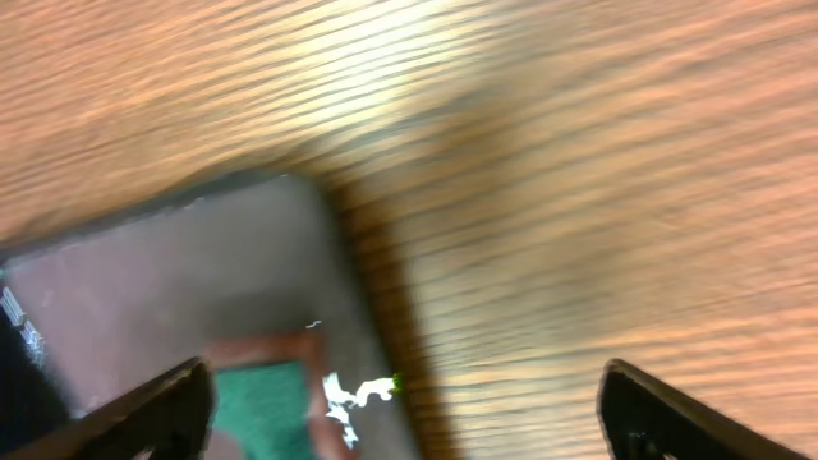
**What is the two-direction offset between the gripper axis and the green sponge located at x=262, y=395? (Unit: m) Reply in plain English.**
The in-plane displacement from the gripper axis to the green sponge located at x=262, y=395 amounts to 0.069 metres left and 0.085 metres down.

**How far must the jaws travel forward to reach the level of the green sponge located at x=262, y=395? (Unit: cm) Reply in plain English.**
The forward offset of the green sponge located at x=262, y=395 from the gripper's fingertips along the approach axis is 7.6 centimetres.

